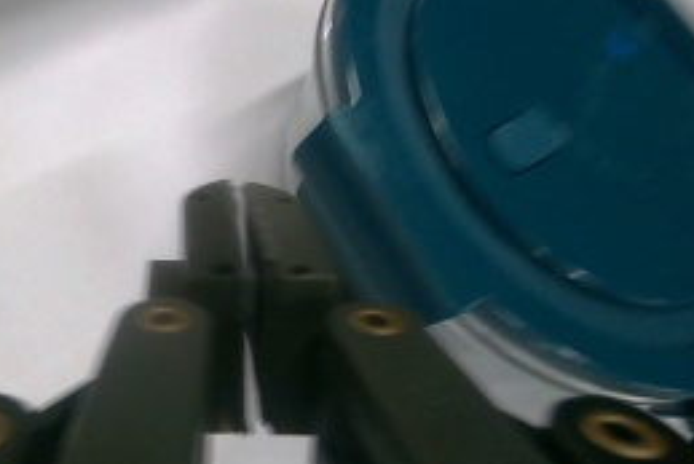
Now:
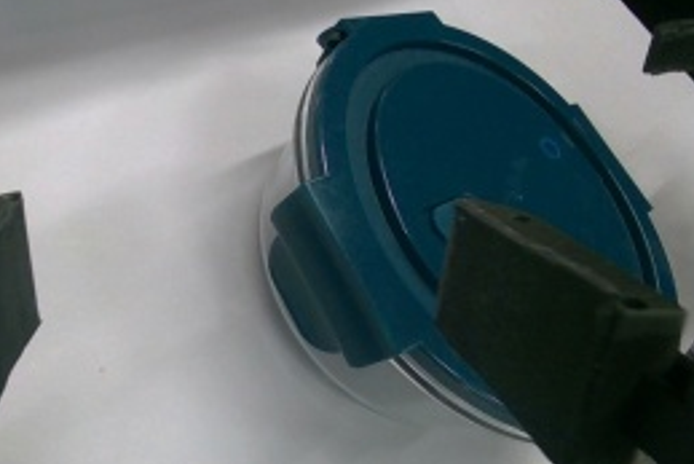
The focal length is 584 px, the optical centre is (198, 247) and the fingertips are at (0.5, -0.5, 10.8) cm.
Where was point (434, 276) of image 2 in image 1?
[498, 214]
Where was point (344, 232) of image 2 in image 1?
[380, 168]
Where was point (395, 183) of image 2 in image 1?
[441, 104]
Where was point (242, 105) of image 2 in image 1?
[256, 32]
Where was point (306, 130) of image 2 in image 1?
[329, 49]
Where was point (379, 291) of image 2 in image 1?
[428, 237]
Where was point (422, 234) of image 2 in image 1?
[479, 165]
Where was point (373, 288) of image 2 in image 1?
[421, 235]
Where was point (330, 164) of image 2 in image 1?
[360, 88]
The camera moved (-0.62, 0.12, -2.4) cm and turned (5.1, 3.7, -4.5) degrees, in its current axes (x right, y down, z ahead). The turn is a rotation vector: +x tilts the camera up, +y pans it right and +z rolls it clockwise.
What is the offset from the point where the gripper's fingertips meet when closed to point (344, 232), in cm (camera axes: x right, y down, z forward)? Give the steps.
Same point in image 1: (380, 168)
Lens distortion: small
Without the rotation = (380, 168) rotated by (-5.1, -3.7, 4.5) degrees = (342, 234)
Disparity in x = 342 - 344 = -2 px, too small to triangulate
Estimated depth ~ 14.9 cm
Right of the camera = (x - centre x) * depth / focal length = (344 - 198) * 14.9 / 584 = 3.7 cm
Down from the camera = (y - centre y) * depth / focal length = (232 - 247) * 14.9 / 584 = -0.4 cm
Offset = (right, down, depth) - fingertips = (3.7, -0.4, 14.9) - (0.5, -0.5, 10.8) = (3.2, 0.1, 4.1) cm
Between the fingers? no
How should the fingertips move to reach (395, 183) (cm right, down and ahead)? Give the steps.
Same point in image 1: (441, 104)
Lens distortion: small
Without the rotation = (441, 104) rotated by (-5.1, -3.7, 4.5) degrees = (402, 178)
Disparity in x = 402 - 395 = 7 px, too small to triangulate
Estimated depth ~ 16.3 cm
Right of the camera = (x - centre x) * depth / focal length = (395 - 198) * 16.3 / 584 = 5.5 cm
Down from the camera = (y - centre y) * depth / focal length = (183 - 247) * 16.3 / 584 = -1.8 cm
Offset = (right, down, depth) - fingertips = (5.5, -1.8, 16.3) - (0.5, -0.5, 10.8) = (5.0, -1.3, 5.5) cm
Between the fingers? no
